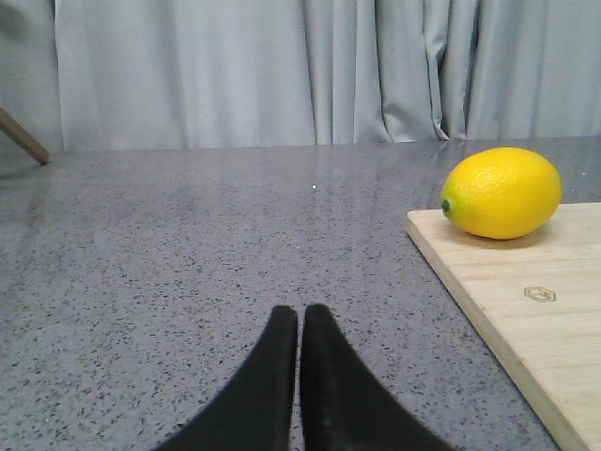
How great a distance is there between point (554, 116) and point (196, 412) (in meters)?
0.726

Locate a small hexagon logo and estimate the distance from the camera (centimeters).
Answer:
[540,294], 27.2 centimeters

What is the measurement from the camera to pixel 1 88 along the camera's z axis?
651 mm

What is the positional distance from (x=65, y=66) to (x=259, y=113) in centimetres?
27.2

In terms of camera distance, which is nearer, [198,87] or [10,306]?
[10,306]

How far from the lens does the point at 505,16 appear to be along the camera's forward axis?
0.658m

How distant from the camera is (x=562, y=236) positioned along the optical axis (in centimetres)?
34.5

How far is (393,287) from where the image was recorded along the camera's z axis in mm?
315

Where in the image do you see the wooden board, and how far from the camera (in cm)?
(513, 282), 28.5 cm

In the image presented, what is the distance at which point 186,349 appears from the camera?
259 millimetres

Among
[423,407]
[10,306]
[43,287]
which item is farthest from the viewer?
[43,287]

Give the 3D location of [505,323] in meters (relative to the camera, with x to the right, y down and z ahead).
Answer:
(0.107, 0.061, 0.245)

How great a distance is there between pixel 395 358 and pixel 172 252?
0.205m

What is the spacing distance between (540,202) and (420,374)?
151 millimetres

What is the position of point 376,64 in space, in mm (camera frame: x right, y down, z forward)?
(109, -206, 674)

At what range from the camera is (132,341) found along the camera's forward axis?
0.879ft

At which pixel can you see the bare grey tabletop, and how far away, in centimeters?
(188,244), 38.8 centimeters

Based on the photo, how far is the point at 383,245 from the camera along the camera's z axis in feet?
1.239

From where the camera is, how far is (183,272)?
0.341 m

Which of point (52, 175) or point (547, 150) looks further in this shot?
point (547, 150)
